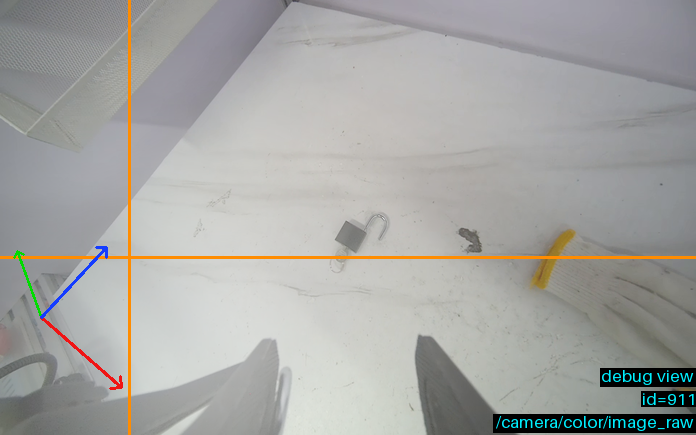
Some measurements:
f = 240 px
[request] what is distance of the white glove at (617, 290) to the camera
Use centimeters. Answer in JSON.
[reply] {"result_cm": 22.9}
